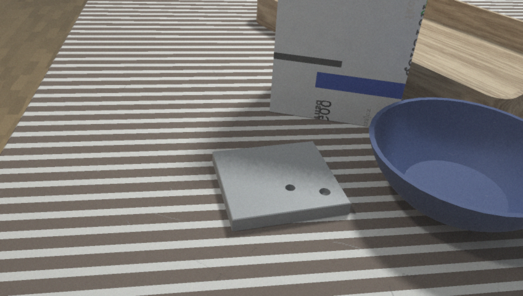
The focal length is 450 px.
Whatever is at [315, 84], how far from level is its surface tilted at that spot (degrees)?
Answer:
90
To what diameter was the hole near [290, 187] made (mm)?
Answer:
6
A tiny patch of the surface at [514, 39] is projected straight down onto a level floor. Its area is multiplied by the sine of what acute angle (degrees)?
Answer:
0
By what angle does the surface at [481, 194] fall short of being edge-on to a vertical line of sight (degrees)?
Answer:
90
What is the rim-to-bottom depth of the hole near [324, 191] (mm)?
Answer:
3
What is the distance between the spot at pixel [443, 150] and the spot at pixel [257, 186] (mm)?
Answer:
135
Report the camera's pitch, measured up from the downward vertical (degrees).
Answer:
55
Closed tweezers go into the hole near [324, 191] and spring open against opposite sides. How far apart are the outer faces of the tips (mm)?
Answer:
7
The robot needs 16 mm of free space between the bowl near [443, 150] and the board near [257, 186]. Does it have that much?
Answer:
yes
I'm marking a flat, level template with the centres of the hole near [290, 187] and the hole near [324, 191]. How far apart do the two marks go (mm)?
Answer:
20
